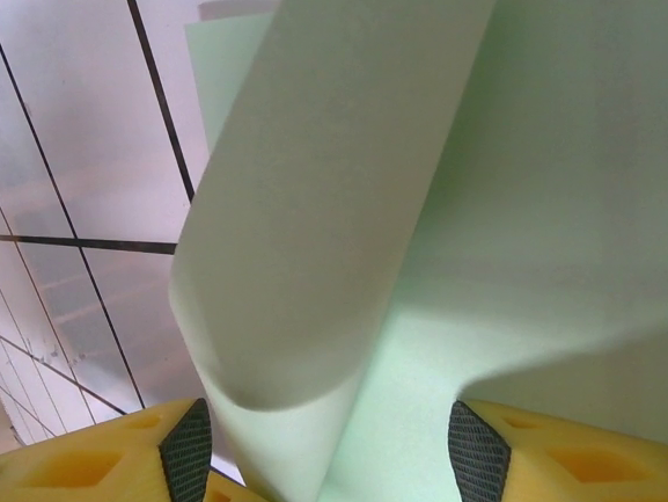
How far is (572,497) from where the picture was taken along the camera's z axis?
0.056 meters

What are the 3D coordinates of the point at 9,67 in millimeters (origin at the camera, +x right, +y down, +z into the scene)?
(-125, -71, 173)

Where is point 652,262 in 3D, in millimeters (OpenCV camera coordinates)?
(43, 2, 61)

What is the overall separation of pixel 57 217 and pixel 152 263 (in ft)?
0.251

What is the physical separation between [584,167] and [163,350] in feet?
0.530

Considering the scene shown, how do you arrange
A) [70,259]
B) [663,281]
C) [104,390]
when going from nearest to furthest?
[663,281], [70,259], [104,390]

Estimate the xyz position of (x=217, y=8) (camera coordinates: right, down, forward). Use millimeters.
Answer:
(-24, -50, 94)

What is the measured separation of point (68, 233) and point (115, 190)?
6.3cm

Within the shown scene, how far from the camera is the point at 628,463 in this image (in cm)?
6.5

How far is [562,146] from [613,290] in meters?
0.022

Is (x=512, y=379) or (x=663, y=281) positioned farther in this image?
(x=512, y=379)

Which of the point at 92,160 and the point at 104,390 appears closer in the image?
the point at 92,160

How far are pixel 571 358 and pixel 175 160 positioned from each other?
104mm

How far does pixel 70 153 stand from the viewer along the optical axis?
166 millimetres

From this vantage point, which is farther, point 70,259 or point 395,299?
point 70,259

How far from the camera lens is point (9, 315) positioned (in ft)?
1.151

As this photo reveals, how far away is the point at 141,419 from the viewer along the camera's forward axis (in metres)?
0.079

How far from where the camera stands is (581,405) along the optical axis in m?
0.075

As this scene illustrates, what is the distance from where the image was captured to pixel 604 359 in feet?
0.230

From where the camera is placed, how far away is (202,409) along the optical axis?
0.088 metres

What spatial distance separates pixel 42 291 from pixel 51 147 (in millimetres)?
124

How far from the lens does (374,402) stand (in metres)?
0.108

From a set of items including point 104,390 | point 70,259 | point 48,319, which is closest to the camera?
point 70,259
